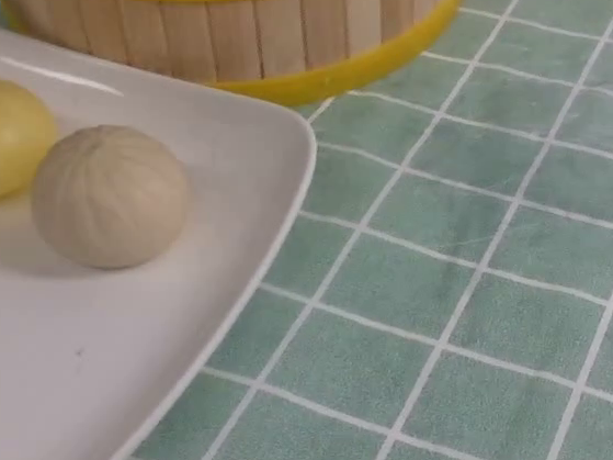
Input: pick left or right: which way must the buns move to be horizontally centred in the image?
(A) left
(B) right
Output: B
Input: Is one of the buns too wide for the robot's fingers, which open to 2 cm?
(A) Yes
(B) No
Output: A
